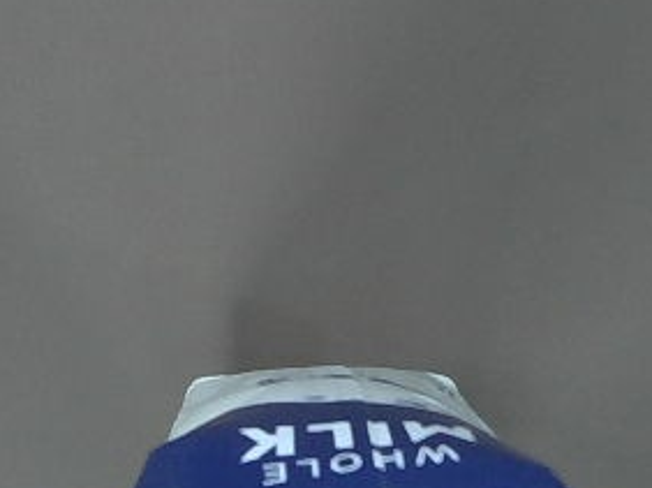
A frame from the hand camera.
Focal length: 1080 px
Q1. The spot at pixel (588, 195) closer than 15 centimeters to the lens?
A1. no

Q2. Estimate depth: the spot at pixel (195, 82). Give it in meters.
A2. 0.330

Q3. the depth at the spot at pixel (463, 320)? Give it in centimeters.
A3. 33.7

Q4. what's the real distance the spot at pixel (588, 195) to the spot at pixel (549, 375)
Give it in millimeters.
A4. 58

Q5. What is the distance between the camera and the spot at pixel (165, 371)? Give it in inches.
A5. 13.0

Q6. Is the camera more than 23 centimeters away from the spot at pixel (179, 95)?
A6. yes

